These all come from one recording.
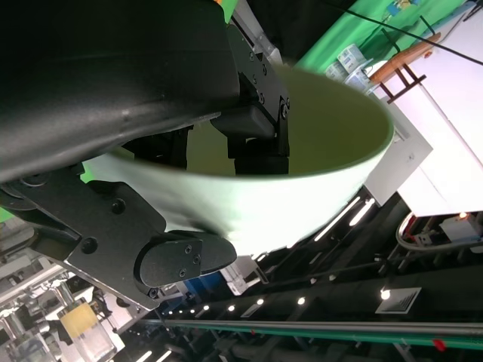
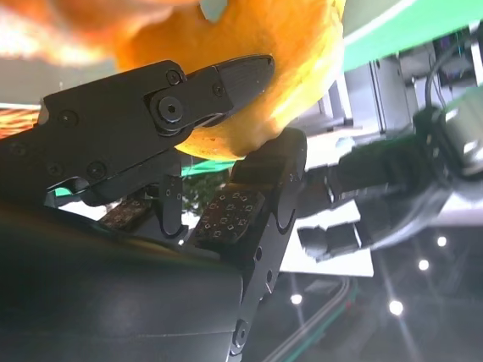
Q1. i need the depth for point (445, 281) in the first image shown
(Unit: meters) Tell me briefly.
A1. Point (445, 281) in the first image shown sits about 3.63 meters away.

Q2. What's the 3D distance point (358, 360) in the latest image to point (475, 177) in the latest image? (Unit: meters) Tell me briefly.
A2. About 3.84 meters, straight-line.

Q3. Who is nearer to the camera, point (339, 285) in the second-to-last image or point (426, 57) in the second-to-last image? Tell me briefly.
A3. That would be point (426, 57) in the second-to-last image.

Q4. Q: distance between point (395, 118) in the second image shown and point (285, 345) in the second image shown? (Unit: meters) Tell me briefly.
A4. Roughly 2.83 meters.

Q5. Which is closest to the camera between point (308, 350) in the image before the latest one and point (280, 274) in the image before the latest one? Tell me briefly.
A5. Pretty sure it's point (308, 350) in the image before the latest one.

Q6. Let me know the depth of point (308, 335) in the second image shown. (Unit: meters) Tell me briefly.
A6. About 3.89 meters.

